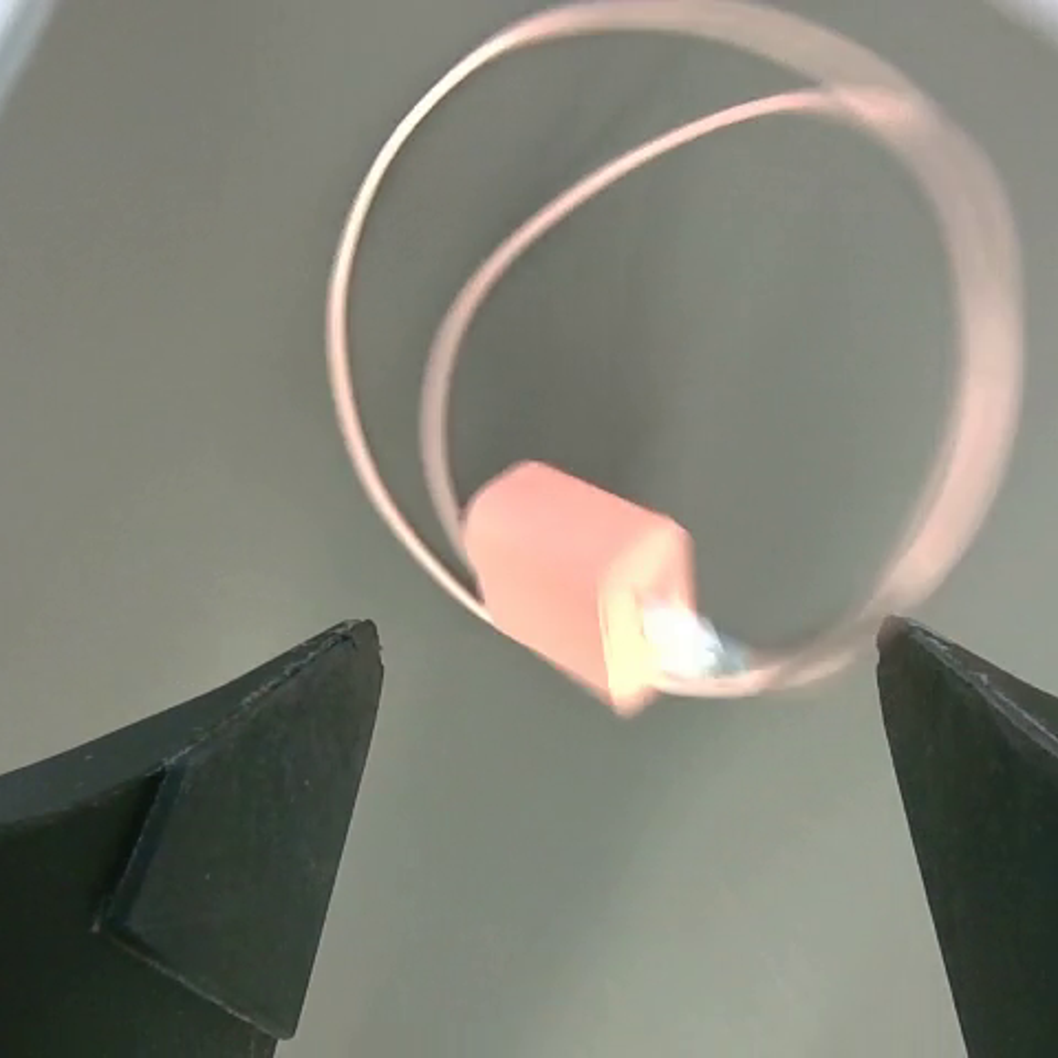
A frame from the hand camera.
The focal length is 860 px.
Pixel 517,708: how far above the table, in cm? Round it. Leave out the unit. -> 0
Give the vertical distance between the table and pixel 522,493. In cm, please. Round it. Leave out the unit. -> 2
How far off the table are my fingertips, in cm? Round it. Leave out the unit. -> 8
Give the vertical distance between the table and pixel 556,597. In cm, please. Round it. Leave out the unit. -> 3
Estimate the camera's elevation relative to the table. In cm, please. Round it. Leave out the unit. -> 23
